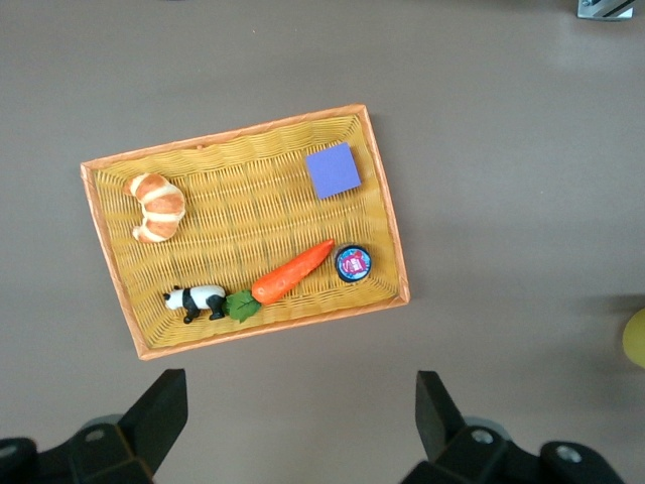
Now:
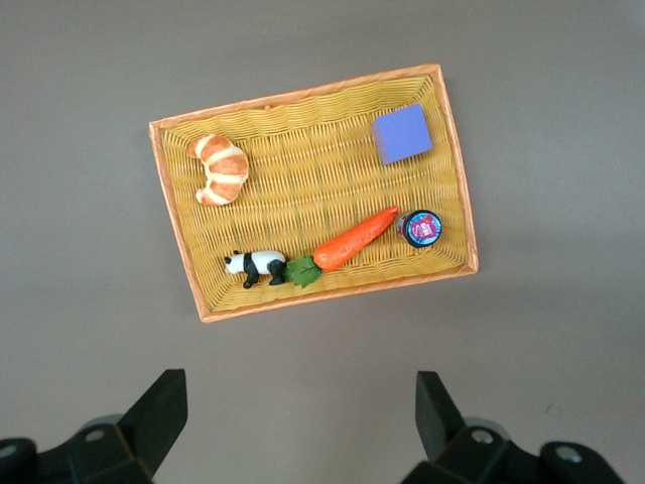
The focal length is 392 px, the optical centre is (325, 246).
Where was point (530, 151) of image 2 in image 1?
[459, 183]
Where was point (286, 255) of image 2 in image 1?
[227, 289]
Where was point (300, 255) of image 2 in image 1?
[240, 289]
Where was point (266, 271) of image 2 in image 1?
[206, 306]
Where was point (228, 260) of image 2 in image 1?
[167, 296]
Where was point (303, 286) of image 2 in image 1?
[242, 321]
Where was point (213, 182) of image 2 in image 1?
[148, 220]
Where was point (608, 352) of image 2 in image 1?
[539, 371]
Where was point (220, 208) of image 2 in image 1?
[159, 244]
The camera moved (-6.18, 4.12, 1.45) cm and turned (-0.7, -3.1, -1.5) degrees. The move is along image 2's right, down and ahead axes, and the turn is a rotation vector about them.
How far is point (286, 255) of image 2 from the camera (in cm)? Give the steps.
Match in image 1: (227, 289)
Lens distortion: small
Without the rotation = (227, 289) rotated by (0.7, 3.1, 1.5) degrees = (248, 281)
Disparity in x = 248 - 286 = -38 px
Pixels from centre = 248 - 325 = -77 px
Depth = (focal length · move right - pixels from centre · move ahead) / disparity = (392 · (-6.18) - (-77) · 1.45) / (-38) = (-2422.56 - (-111.65)) / (-38) = -2310.91 / (-38) = 60.8 cm
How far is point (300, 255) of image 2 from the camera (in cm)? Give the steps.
Match in image 1: (240, 289)
Lens distortion: small
Without the rotation = (240, 289) rotated by (0.7, 3.1, 1.5) degrees = (261, 282)
Disparity in x = 261 - 300 = -39 px
Pixels from centre = 261 - 325 = -64 px
Depth = (focal length · move right - pixels from centre · move ahead) / disparity = (392 · (-6.18) - (-64) · 1.45) / (-39) = (-2422.56 - (-92.8)) / (-39) = -2329.76 / (-39) = 59.7 cm
